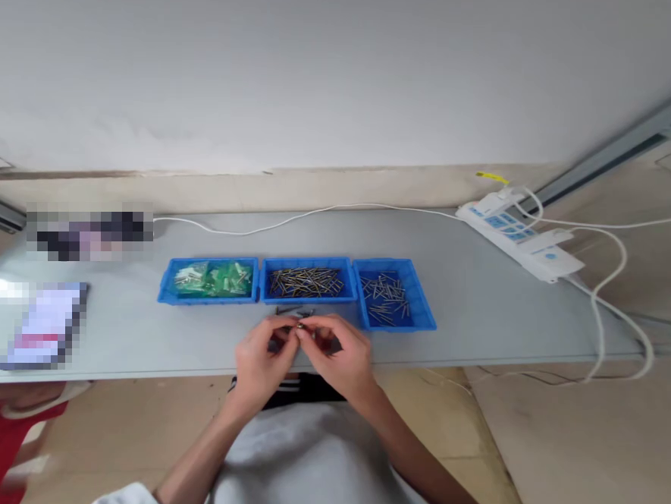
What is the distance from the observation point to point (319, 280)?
411 millimetres

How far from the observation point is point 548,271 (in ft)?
1.654

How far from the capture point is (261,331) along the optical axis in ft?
0.908

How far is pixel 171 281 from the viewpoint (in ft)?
1.111

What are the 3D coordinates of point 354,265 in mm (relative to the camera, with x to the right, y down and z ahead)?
(28, 30, 398)

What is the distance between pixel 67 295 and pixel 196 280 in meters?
0.256

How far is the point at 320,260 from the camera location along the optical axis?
413 millimetres

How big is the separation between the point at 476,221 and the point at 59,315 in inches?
32.30

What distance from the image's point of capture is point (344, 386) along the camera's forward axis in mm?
296

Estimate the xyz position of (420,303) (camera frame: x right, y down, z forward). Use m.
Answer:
(0.123, 0.102, 0.386)

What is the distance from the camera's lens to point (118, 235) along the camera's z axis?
1.211 feet

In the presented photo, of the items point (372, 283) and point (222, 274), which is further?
point (372, 283)

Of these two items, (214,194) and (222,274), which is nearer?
(222,274)

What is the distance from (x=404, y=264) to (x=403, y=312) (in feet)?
0.335

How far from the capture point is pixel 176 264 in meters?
0.350

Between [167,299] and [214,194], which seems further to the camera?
[214,194]

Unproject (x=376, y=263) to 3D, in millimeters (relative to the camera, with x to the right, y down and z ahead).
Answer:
(66, 26, 421)

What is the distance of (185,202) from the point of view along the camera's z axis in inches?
17.15

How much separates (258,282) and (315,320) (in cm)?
11.6

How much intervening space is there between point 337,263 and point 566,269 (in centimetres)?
40.4

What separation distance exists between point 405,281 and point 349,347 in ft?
0.623
